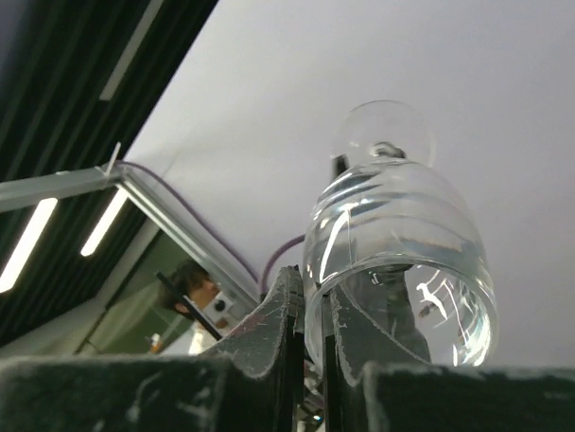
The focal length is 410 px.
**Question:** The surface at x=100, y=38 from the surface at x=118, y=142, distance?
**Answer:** about 861 mm

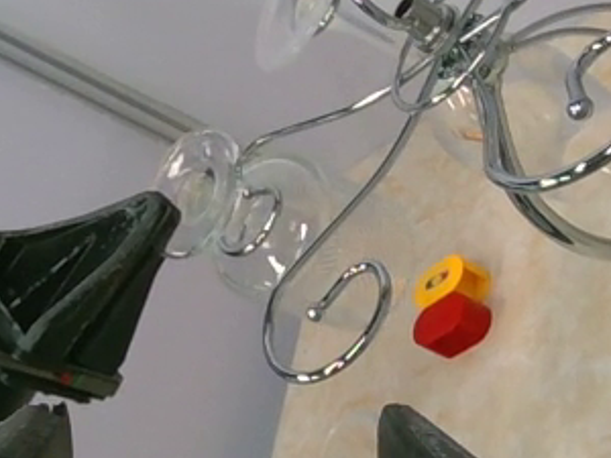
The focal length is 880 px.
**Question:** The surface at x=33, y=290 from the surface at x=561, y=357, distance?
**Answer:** about 423 mm

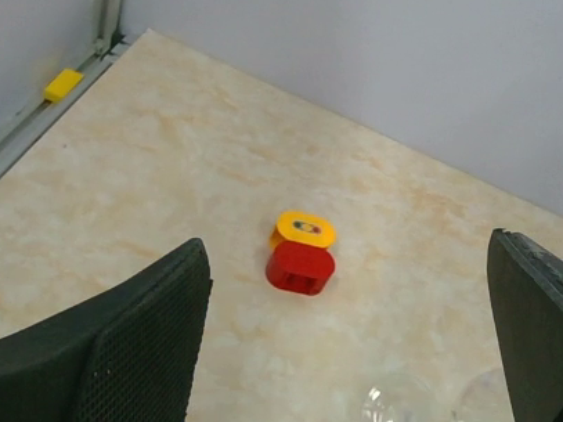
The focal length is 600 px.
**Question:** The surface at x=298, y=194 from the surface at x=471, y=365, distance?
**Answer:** about 264 mm

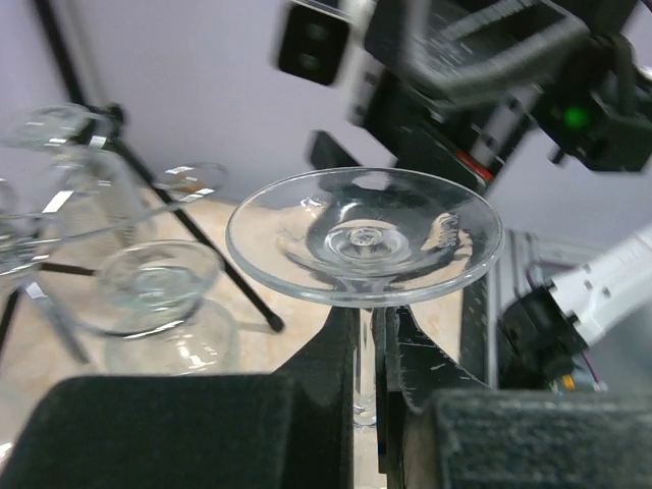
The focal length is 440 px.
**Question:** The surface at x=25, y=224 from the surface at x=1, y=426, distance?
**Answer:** about 375 mm

